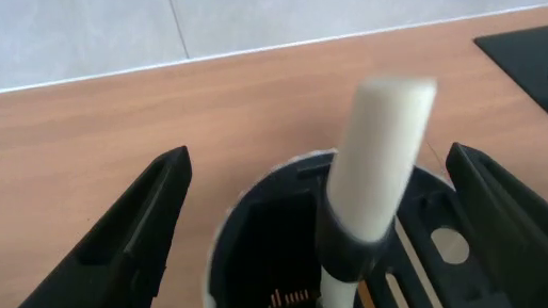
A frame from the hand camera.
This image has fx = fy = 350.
How far is the point at 93,58 from where the picture was taken in centimetres? A rough figure will do. Return JSON.
Answer:
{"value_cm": 62}
Please report the distance between the lens and the point at 219,93. (in centimetres) A rough figure will do. Return JSON.
Answer:
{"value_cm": 58}
Is the point at 343,86 set back farther from the camera than the point at 14,180? Return JSON.
Answer:
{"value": true}
The point at 52,57 is how far from the camera in centimetres? A rough figure will do. Return JSON.
Answer:
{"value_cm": 60}
Could you work out the distance between the point at 219,93 and the point at 4,159 in centimetres? A rough figure will do. Return JSON.
Answer:
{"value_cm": 32}
Work out how far the point at 4,159 is from the camera's viewpoint. (in centimetres) A rough figure will do. Return JSON.
Answer:
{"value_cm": 50}
